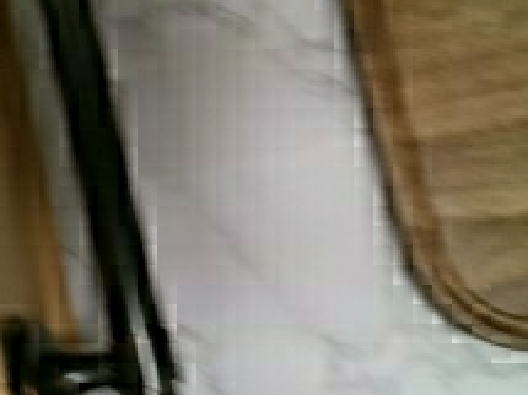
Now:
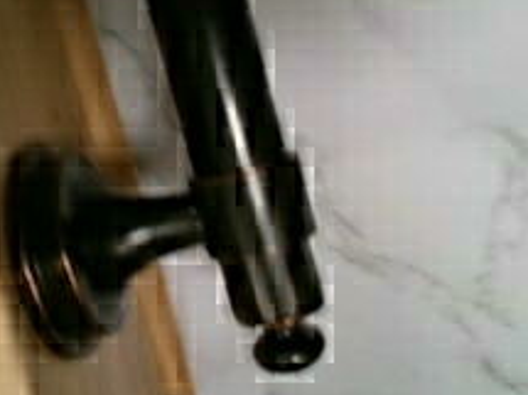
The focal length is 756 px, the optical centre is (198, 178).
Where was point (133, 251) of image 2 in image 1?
[70, 388]
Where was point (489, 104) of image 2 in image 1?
[319, 319]
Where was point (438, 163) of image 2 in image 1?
[286, 357]
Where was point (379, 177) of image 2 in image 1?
[247, 366]
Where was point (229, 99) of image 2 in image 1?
[139, 296]
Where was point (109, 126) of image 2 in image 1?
[67, 318]
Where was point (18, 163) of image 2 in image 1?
[14, 326]
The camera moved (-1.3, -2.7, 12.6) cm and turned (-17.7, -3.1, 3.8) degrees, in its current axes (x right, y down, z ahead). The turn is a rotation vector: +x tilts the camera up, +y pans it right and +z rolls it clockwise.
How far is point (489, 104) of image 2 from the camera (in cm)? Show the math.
Match in image 1: (319, 319)
Lens distortion: small
With the camera's turn undone = (319, 319) rotated by (17.7, 3.1, -3.8) degrees = (362, 74)
Shift in x = 362 - 489 = -127 px
Pixels from centre = 362 - 198 = 164 px
Depth = (focal length * move right - pixels from centre * move ahead) / shift = (756 * (-1.3) - 164 * 12.6) / (-127) = (-982.8 - 2066.4) / (-127) = -3049.2 / (-127) = 24.0 cm
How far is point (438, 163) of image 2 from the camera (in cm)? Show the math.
Match in image 1: (286, 357)
Lens distortion: small
With the camera's turn undone = (286, 357) rotated by (17.7, 3.1, -3.8) degrees = (329, 113)
Shift in x = 329 - 438 = -109 px
Pixels from centre = 329 - 198 = 131 px
Depth = (focal length * move right - pixels from centre * move ahead) / shift = (756 * (-1.3) - 131 * 12.6) / (-109) = (-982.8 - 1650.6) / (-109) = -2633.4 / (-109) = 24.2 cm
